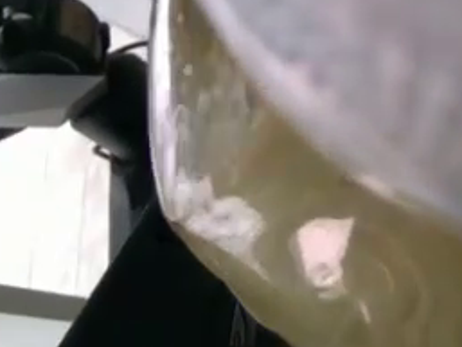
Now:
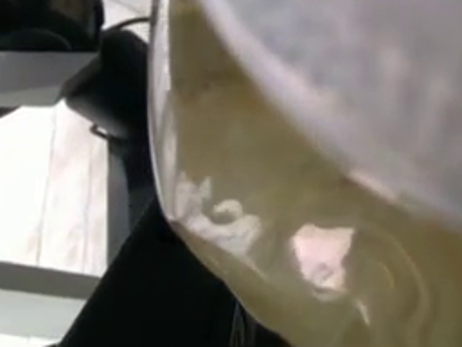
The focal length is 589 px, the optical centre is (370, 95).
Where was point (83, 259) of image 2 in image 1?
[76, 282]
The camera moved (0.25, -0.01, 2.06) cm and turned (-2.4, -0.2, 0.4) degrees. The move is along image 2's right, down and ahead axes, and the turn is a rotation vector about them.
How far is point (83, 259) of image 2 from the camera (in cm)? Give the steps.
Match in image 1: (76, 282)
Lens distortion: small
Without the rotation = (76, 282) rotated by (2.4, 0.2, -0.4) degrees = (83, 257)
Shift in y = 257 - 259 = -2 px, too small to triangulate
Estimated depth ≈ 191.4 cm
